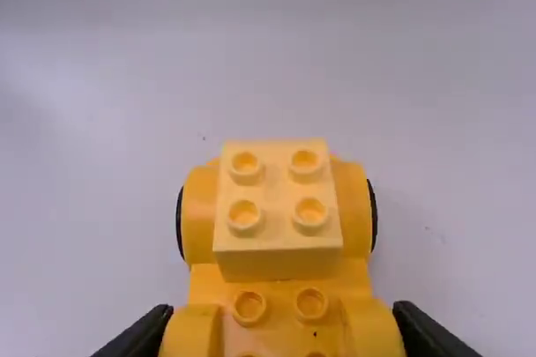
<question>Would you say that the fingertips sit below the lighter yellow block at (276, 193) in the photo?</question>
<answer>yes</answer>
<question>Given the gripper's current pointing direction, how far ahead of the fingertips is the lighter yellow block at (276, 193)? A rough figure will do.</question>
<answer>1 cm</answer>
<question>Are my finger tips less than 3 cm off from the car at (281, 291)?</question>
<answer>yes</answer>
